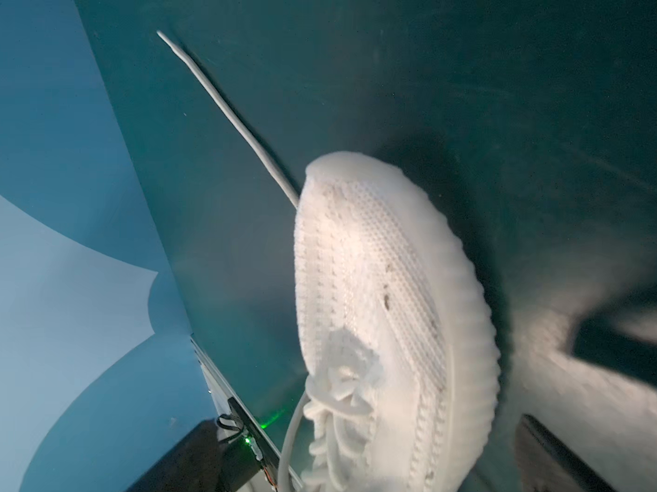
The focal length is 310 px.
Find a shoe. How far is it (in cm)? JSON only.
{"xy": [375, 270], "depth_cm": 10.6}
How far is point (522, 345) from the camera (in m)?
0.111
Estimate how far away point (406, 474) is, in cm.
12.7
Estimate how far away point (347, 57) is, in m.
0.124
